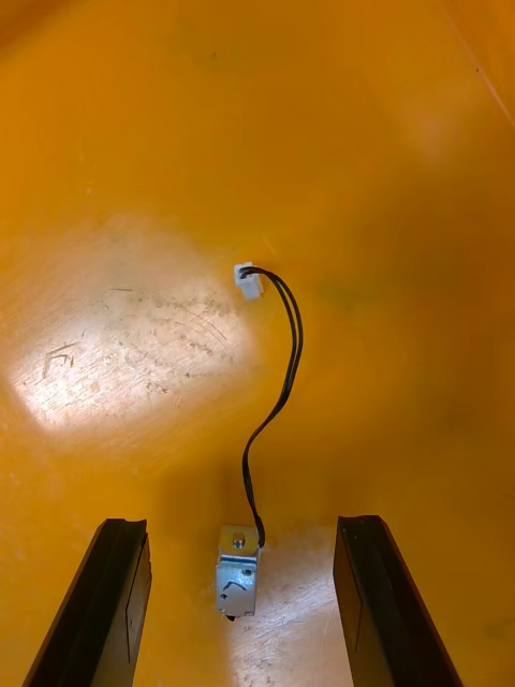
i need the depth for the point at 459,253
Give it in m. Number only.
0.105
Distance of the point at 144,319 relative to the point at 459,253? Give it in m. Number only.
0.082
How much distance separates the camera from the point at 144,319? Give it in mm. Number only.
112
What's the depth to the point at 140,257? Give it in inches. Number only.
4.3
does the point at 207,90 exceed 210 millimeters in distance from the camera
No.
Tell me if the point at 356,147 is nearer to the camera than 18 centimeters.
Yes.
